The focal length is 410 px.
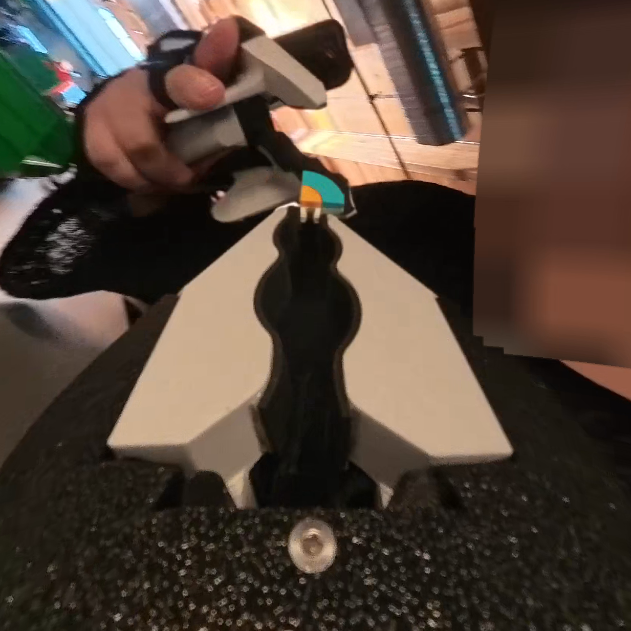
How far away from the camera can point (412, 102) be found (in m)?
2.699

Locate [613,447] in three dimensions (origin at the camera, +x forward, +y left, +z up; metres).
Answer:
(0.216, -0.146, -0.062)

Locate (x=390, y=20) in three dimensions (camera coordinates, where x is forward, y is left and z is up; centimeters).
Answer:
(225.0, -44.7, 177.3)

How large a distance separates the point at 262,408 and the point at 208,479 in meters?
0.015

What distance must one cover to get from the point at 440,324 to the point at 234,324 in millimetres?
44

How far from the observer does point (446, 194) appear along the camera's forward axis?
1.131 feet

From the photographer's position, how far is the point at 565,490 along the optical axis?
64 millimetres

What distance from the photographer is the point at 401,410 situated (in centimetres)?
7.3

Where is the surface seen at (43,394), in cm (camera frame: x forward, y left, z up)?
(24.6, 15.9, -4.4)

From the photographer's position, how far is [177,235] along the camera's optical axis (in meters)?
0.286

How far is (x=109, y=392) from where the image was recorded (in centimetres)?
7.5

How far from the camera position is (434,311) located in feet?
0.305

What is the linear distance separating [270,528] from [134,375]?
3.9cm

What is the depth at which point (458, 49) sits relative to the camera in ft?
9.737

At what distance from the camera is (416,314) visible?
0.092 meters

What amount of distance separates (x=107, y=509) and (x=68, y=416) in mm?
19

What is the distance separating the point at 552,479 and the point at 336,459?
188mm
